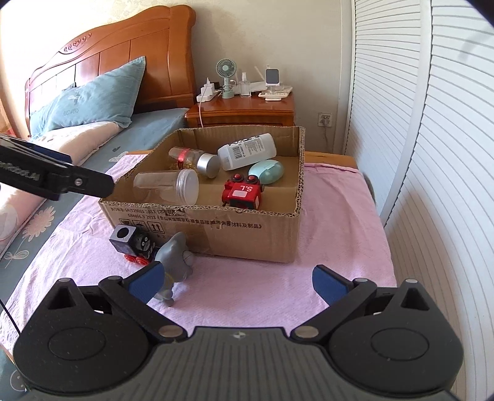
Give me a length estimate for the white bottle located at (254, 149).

93 mm

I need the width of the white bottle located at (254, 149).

42 mm

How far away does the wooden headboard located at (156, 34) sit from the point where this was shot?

881 mm

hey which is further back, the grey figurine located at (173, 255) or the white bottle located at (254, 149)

The white bottle

